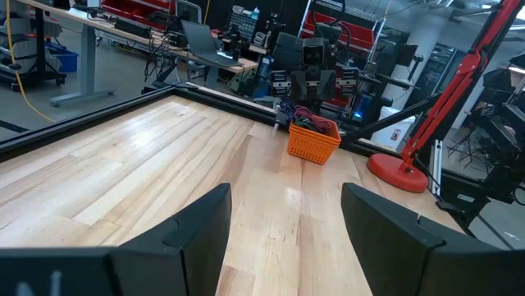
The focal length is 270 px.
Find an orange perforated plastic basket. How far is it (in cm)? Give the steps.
Location: (312, 146)
Opposite edges: (289, 142), (340, 142)
Size in the image = 340 - 289 = 51 px
Actual size ~ 10.9 cm
Depth = focal length * actual size / size in the image = 270 * 10.9 / 51 = 57.7 cm
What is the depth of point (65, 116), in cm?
223.1
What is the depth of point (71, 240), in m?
0.259
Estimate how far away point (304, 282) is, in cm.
29.5
